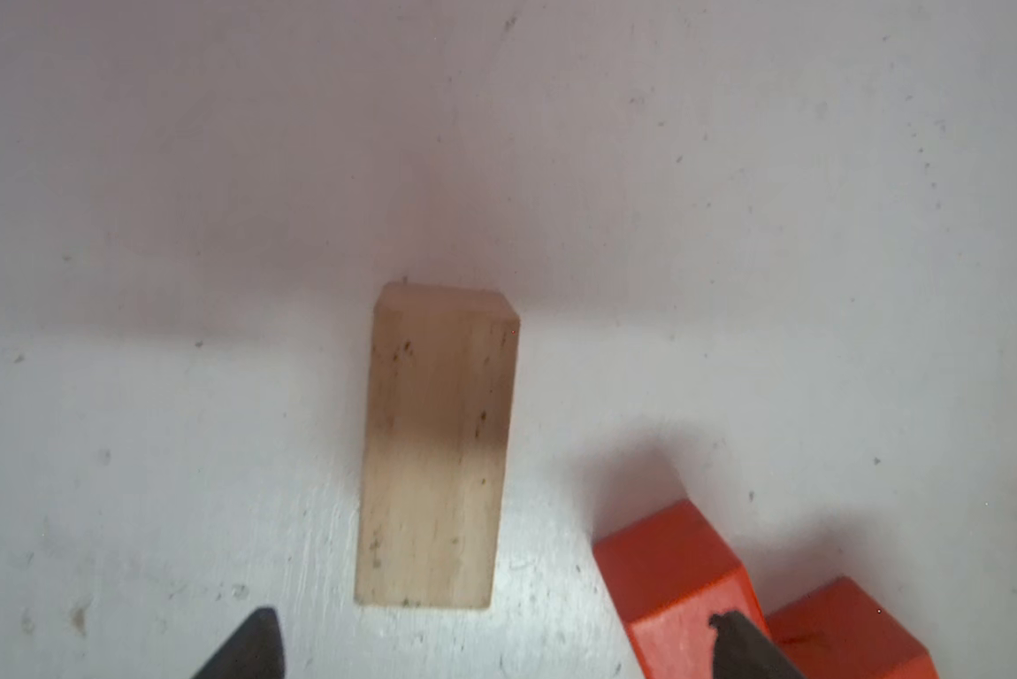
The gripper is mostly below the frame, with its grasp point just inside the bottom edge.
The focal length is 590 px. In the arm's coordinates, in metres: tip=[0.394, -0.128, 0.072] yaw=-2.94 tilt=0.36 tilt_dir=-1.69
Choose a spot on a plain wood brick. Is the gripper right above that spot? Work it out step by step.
Plain wood brick: at (434, 443)
Spot straight below the gripper: (471, 543)
Gap right in the picture ~ -0.008 m
Gap up in the picture ~ 0.021 m
Picture right, in the arm's axes = (cos(yaw), sin(yaw)) = (cos(-2.94), sin(-2.94)) = (-0.980, -0.200)
Picture up, in the arm's axes = (-sin(yaw), cos(yaw)) = (0.200, -0.980)
Move = gap right * picture right + gap up * picture up = -0.008 * (-0.980, -0.200) + 0.021 * (0.200, -0.980) = (0.012, -0.019) m
New position = tip + move = (0.394, -0.128) + (0.012, -0.019) = (0.406, -0.147) m
Length of the move = sqrt(0.012**2 + (-0.019)**2) = 0.022 m
Lined up (within 0.02 m)? 0.022 >= 0.02, so no
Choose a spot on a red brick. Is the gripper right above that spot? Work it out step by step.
Red brick: at (675, 614)
Spot straight below the gripper: (471, 543)
Gap right in the picture ~ 0.044 m
Gap up in the picture ~ -0.018 m
Picture right, in the arm's axes = (cos(yaw), sin(yaw)) = (cos(-2.94), sin(-2.94)) = (-0.980, -0.200)
Picture up, in the arm's axes = (-sin(yaw), cos(yaw)) = (0.200, -0.980)
Move = gap right * picture right + gap up * picture up = 0.044 * (-0.980, -0.200) + (-0.018) * (0.200, -0.980) = (-0.047, 0.009) m
New position = tip + move = (0.394, -0.128) + (-0.047, 0.009) = (0.347, -0.119) m
Length of the move = sqrt((-0.047)**2 + 0.009**2) = 0.048 m
Lined up (within 0.02 m)? 0.048 >= 0.02, so no
